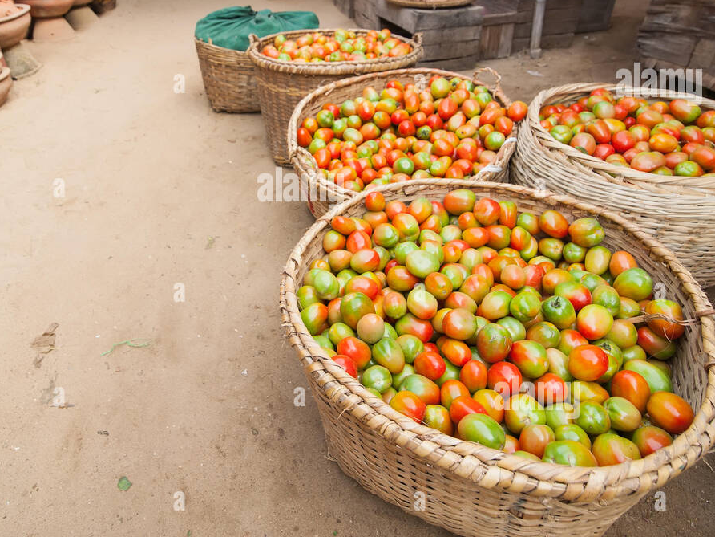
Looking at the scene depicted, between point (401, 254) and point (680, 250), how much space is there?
1.26m

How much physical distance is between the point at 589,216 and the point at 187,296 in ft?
6.54

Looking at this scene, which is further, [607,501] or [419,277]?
[419,277]

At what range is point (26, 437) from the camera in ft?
6.56

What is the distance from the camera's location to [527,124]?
2578 mm

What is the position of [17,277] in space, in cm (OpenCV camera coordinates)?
(-200, 5, 272)

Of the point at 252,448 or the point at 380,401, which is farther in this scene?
the point at 252,448

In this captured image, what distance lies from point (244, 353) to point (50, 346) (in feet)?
3.20

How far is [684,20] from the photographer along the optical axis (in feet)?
13.2

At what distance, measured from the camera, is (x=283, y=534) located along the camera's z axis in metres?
1.82

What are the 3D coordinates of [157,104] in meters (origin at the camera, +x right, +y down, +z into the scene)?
(-2.03, -1.66, 4.73)

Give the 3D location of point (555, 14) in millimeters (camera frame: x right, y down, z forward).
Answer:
(2180, -2837, 5599)

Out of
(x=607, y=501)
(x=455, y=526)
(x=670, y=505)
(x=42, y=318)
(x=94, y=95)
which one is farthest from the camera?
(x=94, y=95)

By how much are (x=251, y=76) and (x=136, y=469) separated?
11.1 feet

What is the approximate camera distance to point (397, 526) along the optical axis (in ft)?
6.06

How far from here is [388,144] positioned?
2.81 metres

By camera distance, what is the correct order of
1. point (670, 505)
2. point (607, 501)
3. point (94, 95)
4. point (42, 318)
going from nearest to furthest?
1. point (607, 501)
2. point (670, 505)
3. point (42, 318)
4. point (94, 95)

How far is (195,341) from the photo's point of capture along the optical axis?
96.5 inches

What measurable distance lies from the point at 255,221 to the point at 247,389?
51.0 inches

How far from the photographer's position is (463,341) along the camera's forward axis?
1.75m

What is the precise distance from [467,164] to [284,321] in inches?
56.8

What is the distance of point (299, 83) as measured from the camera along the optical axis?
10.6ft

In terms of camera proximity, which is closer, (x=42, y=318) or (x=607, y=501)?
(x=607, y=501)
